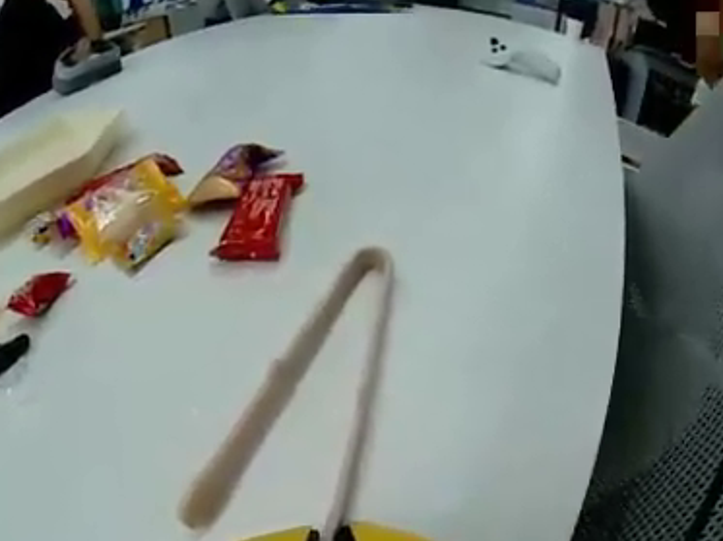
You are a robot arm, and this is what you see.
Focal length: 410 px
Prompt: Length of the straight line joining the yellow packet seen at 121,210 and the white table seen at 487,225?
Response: 220 mm

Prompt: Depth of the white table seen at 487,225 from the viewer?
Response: Roughly 236 mm from the viewpoint.

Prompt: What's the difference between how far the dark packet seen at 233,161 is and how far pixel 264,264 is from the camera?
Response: 48 mm behind.

